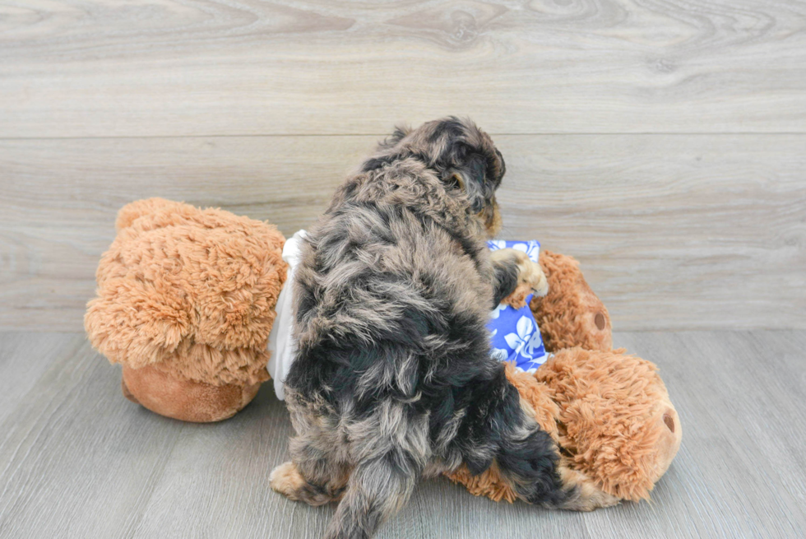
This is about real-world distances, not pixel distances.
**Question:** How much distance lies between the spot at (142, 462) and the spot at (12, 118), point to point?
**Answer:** Best guess: 327 millimetres.

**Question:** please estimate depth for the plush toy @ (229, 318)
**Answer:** Close to 555 millimetres.

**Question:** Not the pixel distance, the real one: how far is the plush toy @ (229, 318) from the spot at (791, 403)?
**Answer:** The distance is about 466 millimetres.

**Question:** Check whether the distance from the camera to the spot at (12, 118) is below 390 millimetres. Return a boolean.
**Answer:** False

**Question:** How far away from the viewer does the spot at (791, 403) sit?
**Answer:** Maybe 630 millimetres.

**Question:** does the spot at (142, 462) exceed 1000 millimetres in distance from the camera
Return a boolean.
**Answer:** False

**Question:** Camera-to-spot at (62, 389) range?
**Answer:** I'd estimate 650 millimetres.

